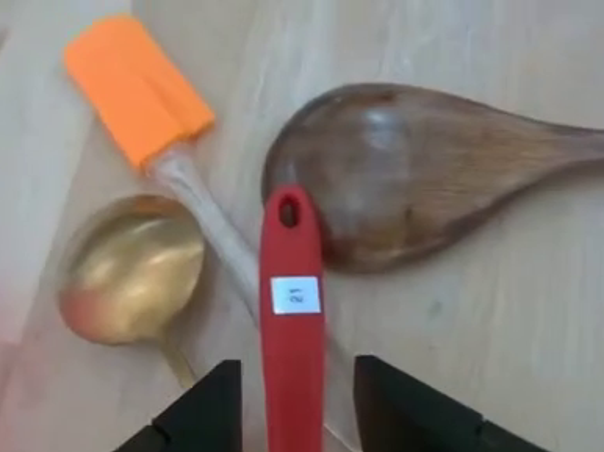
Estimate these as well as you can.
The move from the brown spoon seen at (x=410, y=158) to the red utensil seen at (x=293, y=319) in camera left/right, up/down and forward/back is 0.036 m to the left, 0.046 m down and 0.014 m back.
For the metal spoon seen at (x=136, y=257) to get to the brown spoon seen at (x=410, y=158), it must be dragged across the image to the right.
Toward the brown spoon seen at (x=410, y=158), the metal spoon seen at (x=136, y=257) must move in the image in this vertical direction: up.
